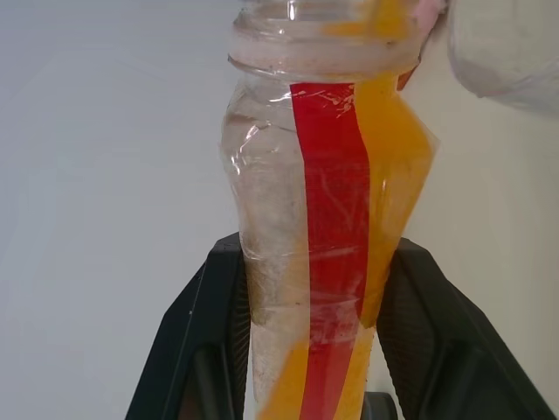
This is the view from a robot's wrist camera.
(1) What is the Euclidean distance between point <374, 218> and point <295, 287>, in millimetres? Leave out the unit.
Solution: 22
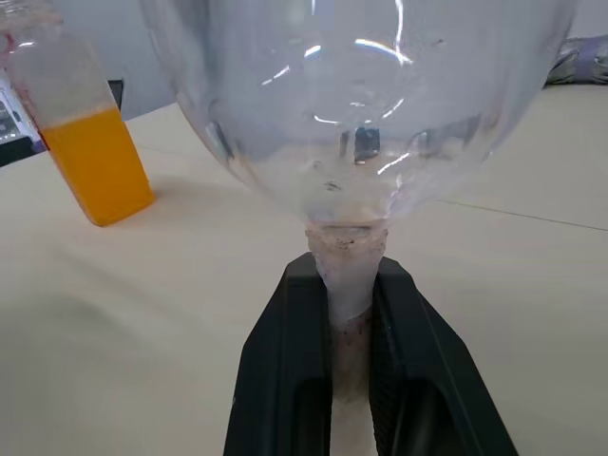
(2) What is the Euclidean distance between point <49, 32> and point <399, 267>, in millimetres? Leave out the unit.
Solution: 301
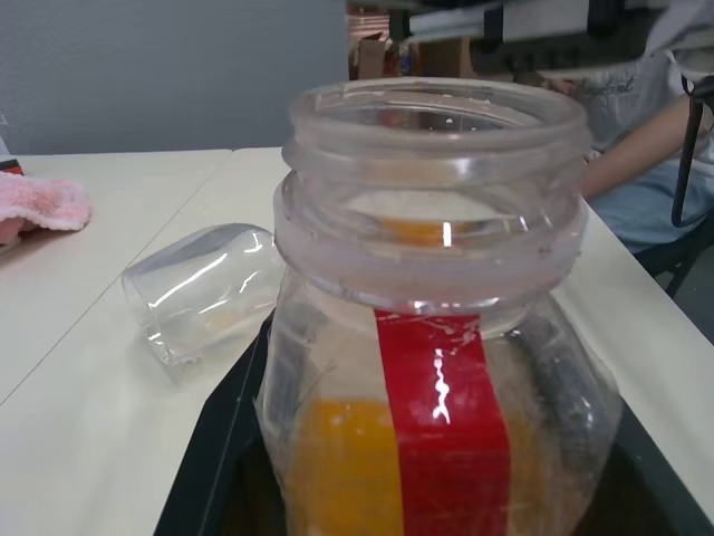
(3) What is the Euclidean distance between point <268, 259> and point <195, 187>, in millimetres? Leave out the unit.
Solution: 289
